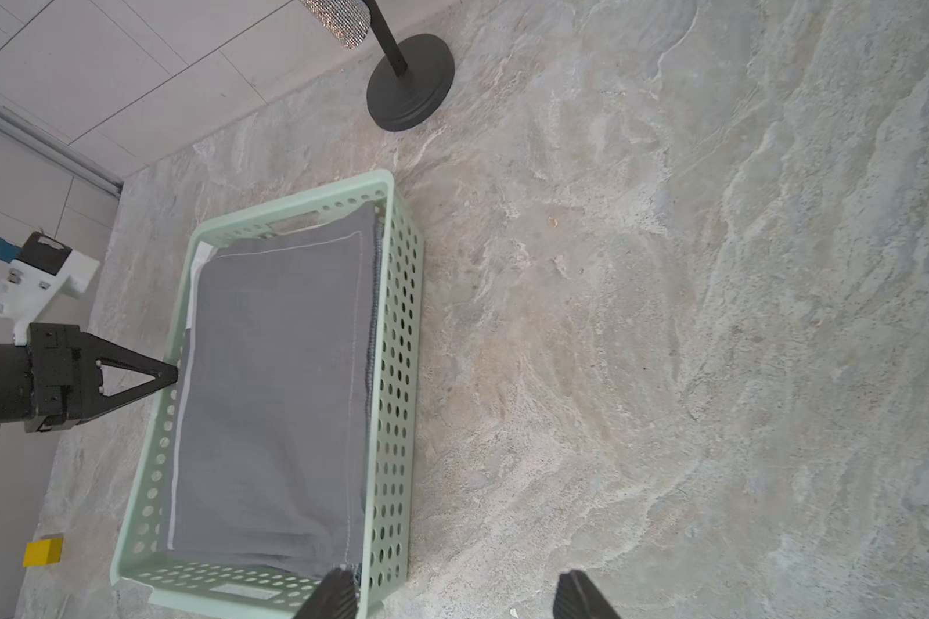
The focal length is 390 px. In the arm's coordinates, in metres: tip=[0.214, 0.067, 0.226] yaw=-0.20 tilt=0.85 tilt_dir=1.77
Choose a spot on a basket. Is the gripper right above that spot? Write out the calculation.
Basket: pixel (270, 588)
Where the gripper would land: (579, 519)
Error right in the image ~ -0.244 m
Error up in the image ~ -0.056 m
Image right, in the arm's axes = (cos(yaw), sin(yaw)) = (cos(-0.20), sin(-0.20)) = (0.980, -0.199)
Image up, in the arm's axes = (-sin(yaw), cos(yaw)) = (0.199, 0.980)
Move = error right * image right + error up * image up = -0.244 * (0.980, -0.199) + (-0.056) * (0.199, 0.980) = (-0.250, -0.006) m
New position = tip + move = (0.214, 0.067) + (-0.250, -0.006) = (-0.036, 0.061) m
Distance to move = sqrt((-0.250)**2 + (-0.006)**2) = 0.250 m
Lined up (within 0.02 m)? 0.250 >= 0.02, so no
